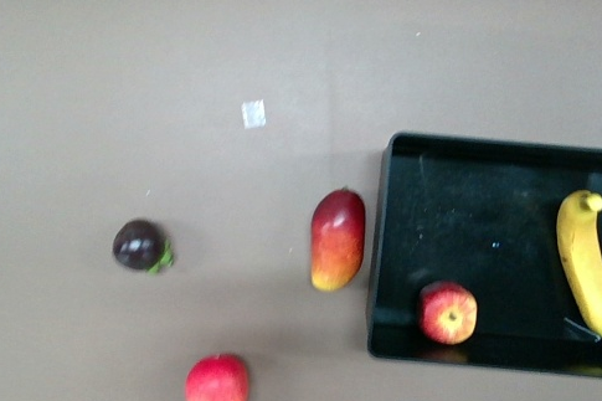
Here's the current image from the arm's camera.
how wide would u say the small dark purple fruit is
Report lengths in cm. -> 6.2 centimetres
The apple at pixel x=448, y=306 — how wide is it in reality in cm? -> 6.1 centimetres
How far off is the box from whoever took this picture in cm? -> 58.8 centimetres
